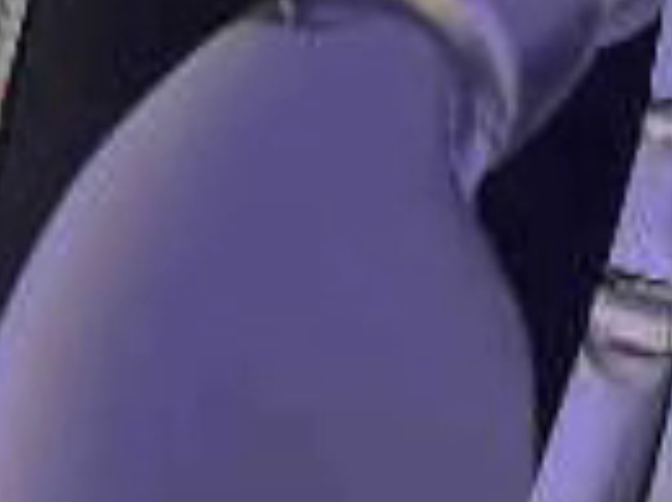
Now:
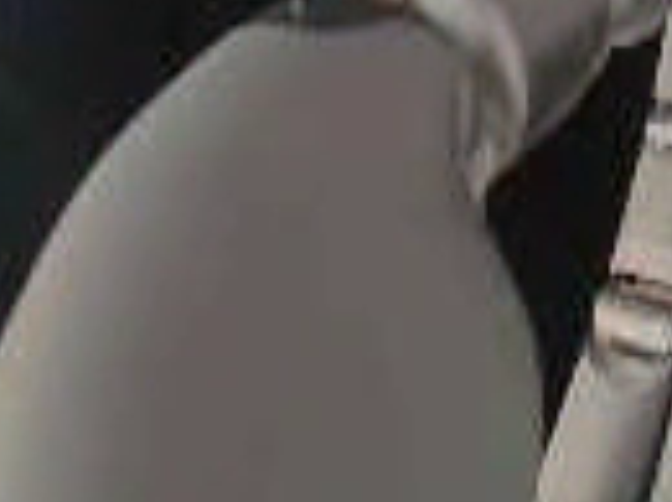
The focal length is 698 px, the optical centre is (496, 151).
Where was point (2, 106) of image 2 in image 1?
[58, 102]
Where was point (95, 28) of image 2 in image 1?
[151, 25]
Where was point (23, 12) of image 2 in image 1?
[79, 11]
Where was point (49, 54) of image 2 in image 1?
[104, 51]
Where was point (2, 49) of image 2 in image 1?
[58, 47]
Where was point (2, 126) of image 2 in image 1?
[58, 123]
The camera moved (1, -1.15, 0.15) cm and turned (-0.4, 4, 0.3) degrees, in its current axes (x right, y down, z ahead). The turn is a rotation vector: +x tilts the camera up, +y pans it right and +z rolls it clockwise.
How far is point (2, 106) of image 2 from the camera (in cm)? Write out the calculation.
Same point in image 1: (58, 102)
Lens distortion: too large to triangulate
Depth by eye ≈ 123.2 cm
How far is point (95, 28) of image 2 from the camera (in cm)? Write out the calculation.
Same point in image 1: (151, 25)
Lens distortion: too large to triangulate
Depth by eye ≈ 108.7 cm
